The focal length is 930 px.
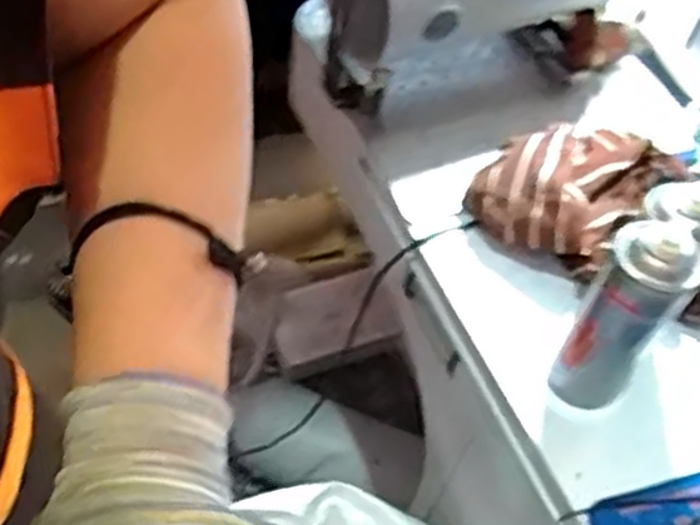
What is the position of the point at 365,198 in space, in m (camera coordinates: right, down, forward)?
(0.014, -0.070, 1.060)

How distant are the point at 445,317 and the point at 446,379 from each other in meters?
0.083

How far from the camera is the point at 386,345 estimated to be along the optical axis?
169.2 cm

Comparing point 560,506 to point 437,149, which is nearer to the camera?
point 560,506

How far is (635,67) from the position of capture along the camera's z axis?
3.888 ft

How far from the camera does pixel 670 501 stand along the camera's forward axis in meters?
0.815

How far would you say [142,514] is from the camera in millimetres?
262

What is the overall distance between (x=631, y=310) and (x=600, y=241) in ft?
0.591

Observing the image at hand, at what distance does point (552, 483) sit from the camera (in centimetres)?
82.4

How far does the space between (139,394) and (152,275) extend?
4.3cm

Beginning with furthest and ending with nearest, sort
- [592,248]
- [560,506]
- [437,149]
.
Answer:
[437,149] > [592,248] > [560,506]

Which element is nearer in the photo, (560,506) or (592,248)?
(560,506)

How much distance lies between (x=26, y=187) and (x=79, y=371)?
0.066m

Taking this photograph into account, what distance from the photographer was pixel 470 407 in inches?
36.63

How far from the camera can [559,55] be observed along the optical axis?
3.737ft

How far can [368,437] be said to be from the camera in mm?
1541

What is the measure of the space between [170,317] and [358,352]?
1.385m

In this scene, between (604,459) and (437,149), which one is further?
(437,149)

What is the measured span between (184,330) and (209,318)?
0.010 metres

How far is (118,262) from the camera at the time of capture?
0.319m

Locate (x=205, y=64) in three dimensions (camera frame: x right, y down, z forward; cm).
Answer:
(-5.3, -7.2, 34.3)

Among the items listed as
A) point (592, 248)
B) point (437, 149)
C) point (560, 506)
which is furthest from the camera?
point (437, 149)

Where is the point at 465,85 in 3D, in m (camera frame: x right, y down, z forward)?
(0.129, -0.202, 1.107)
